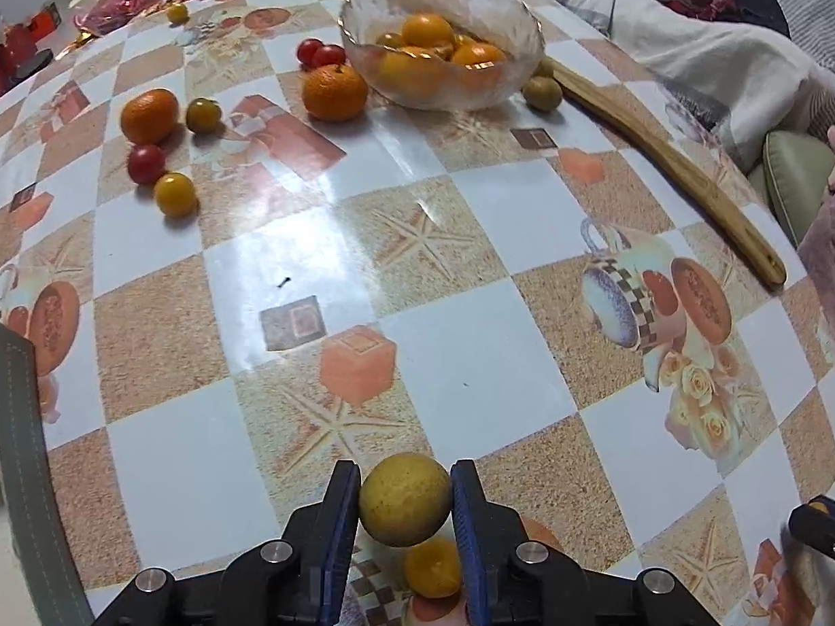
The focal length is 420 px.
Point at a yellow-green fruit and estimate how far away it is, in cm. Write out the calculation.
Location: (404, 499)
Opposite edges: (405, 453), (405, 546)
Span in the image = 546 − 453 = 93 px
Real span ≈ 2.5 cm
Distance = focal length × real span ÷ span in the image = 420 × 2.5 ÷ 93 = 11.3 cm
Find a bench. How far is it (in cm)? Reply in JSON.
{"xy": [469, 348], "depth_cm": 16.9}
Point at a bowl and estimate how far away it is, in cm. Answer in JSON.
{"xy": [441, 83], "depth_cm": 17.9}
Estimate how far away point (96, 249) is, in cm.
17.3
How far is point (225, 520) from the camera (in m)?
0.140
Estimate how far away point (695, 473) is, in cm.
15.7
